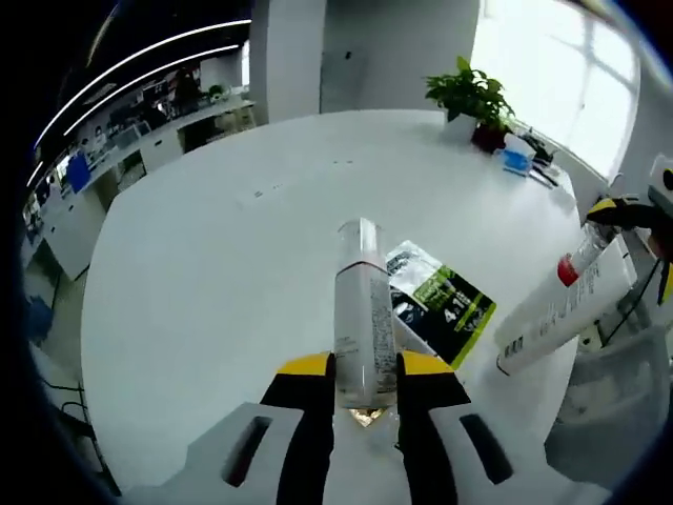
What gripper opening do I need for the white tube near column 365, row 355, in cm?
Width-wise, the white tube near column 365, row 355 comes in at 3.3 centimeters.
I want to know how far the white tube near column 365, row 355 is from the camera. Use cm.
The camera is separated from the white tube near column 365, row 355 by 10.5 centimeters.
